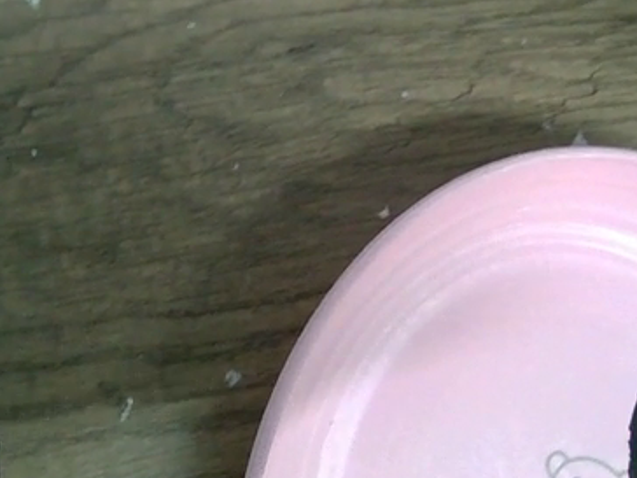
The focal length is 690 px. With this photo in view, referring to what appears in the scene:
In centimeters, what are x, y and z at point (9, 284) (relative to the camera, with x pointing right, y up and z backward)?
(-7.2, -1.0, -15.9)

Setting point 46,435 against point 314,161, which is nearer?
point 46,435

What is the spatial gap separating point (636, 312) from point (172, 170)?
0.449 feet

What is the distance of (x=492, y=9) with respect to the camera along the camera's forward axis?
0.209 meters

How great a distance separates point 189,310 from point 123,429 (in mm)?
31

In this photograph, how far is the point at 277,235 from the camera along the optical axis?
18.0cm

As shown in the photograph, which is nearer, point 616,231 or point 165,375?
point 165,375

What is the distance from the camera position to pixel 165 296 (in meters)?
0.169

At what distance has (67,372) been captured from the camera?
0.527ft

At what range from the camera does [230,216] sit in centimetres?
17.7

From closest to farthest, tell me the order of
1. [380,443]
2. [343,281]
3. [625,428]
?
1. [343,281]
2. [380,443]
3. [625,428]

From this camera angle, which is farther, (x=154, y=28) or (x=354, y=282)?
(x=154, y=28)

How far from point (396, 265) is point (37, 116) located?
94 millimetres

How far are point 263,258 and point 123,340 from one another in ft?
0.130

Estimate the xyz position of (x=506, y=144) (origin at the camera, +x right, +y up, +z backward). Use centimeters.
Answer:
(5.6, 2.8, -20.4)

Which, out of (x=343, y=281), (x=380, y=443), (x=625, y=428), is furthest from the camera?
(x=625, y=428)

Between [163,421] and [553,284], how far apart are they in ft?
0.359

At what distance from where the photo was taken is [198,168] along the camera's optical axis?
0.576 feet

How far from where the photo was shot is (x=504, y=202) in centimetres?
17.5

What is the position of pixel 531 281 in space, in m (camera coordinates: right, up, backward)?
(0.058, -0.011, -0.189)

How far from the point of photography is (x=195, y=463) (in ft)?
0.546

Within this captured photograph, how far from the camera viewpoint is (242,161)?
0.179m

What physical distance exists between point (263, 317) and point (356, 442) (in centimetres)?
3.8
